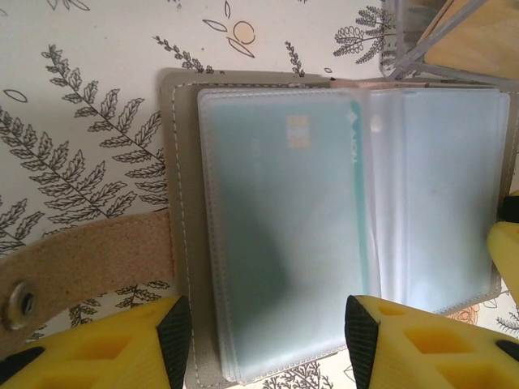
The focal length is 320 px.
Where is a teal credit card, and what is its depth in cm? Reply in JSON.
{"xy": [284, 169], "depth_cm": 10.3}
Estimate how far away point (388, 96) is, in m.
0.117
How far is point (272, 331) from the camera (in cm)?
10.7
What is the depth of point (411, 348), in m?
0.061
